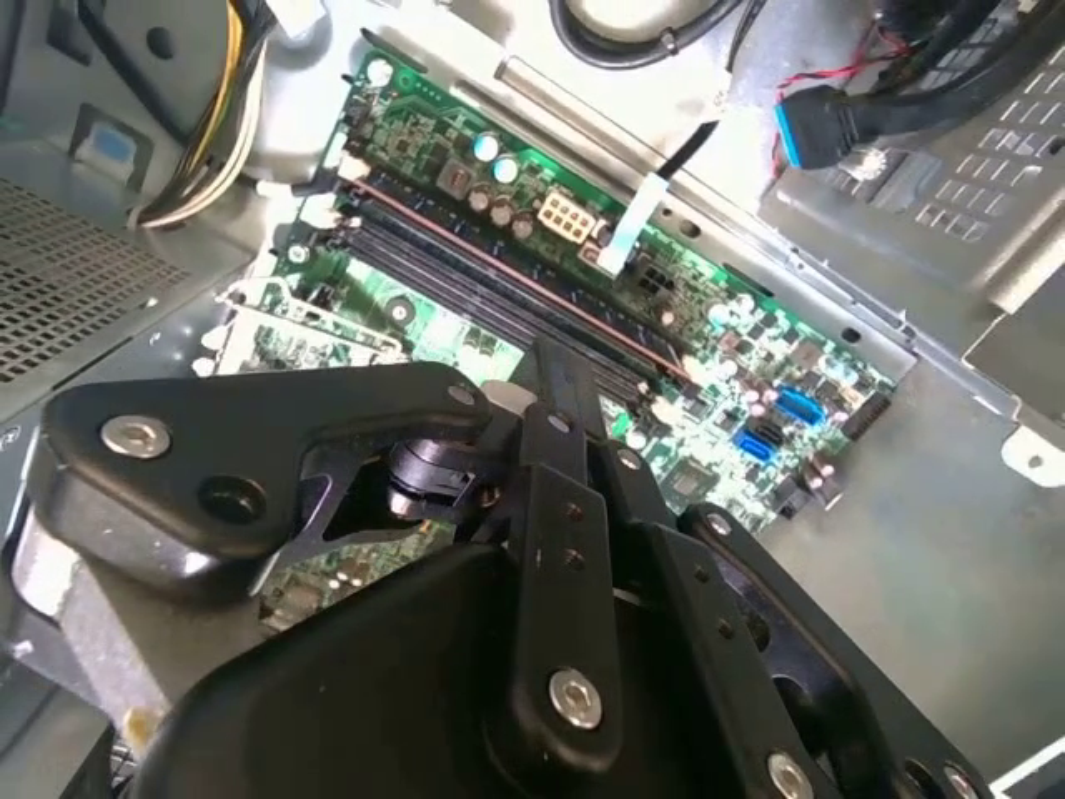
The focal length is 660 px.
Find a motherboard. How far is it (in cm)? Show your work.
Position in the image: (450, 248)
Edges: (301, 209), (829, 506)
Size in pixels = sqrt((829 - 301)**2 + (506 - 209)**2) = 606 px
Real size ~ 24.4 cm
Distance from the camera = focal length * real size / size in pixels = 660 * 24.4 / 606 = 26.6 cm
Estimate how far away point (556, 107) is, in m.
0.239
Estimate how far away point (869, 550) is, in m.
0.253
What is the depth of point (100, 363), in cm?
16.8
